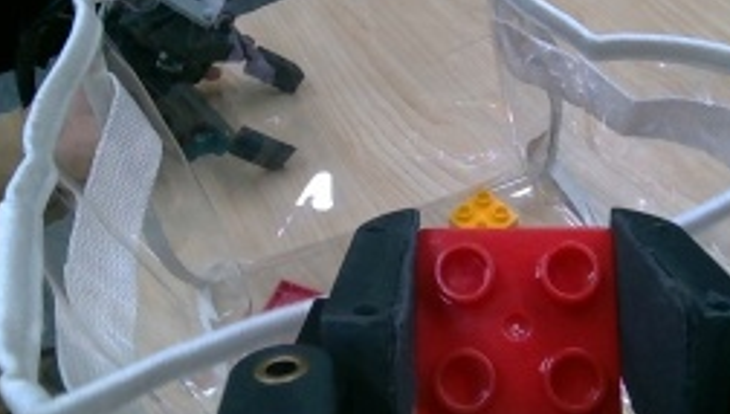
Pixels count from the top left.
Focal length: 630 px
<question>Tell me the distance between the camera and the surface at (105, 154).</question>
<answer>0.259 m</answer>
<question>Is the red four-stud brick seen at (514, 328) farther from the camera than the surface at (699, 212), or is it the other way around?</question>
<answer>the surface at (699, 212)</answer>
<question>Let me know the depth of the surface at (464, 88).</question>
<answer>0.482 m</answer>
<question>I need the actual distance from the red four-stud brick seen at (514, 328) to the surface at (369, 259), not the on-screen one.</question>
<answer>0.025 m</answer>
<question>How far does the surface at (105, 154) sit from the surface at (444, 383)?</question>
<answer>0.205 m</answer>
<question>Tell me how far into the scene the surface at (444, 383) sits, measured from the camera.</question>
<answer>0.093 m</answer>
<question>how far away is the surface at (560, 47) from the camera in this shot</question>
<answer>0.237 m</answer>
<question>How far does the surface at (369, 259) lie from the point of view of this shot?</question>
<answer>0.087 m</answer>
